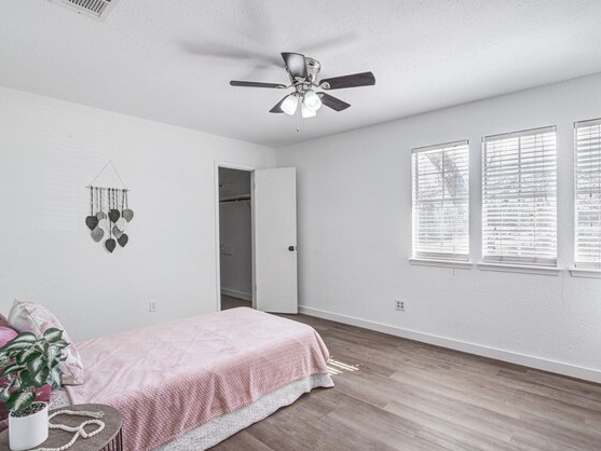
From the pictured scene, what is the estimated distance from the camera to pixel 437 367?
2.95 m

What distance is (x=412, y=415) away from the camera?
2.22 m

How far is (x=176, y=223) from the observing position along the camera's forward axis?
401cm

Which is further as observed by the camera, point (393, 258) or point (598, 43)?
point (393, 258)

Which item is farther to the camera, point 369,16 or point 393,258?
point 393,258

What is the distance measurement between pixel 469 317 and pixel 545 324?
2.06ft

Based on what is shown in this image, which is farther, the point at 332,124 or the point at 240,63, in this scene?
the point at 332,124

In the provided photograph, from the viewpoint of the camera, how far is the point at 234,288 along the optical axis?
628 cm

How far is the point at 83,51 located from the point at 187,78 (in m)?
0.70

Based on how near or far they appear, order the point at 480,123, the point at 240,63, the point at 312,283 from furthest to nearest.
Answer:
the point at 312,283 > the point at 480,123 > the point at 240,63

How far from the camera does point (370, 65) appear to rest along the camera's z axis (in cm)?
246

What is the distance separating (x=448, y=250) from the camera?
3.44 meters

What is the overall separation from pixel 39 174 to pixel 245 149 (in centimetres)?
245

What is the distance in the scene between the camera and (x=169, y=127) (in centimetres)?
395

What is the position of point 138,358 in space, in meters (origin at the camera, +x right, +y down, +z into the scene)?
(-1.02, 0.85, 2.08)

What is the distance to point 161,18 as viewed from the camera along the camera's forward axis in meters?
1.93

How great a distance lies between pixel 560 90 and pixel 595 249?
139 cm

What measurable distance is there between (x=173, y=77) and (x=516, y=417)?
3.60m

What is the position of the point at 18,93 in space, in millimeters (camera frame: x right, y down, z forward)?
(-2518, -1183, 2963)

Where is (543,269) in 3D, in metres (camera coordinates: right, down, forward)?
(2.15, 0.39, 2.81)

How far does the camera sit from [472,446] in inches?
74.9

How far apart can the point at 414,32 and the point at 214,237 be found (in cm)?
331

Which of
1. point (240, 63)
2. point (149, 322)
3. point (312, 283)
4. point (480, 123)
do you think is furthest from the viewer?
point (312, 283)
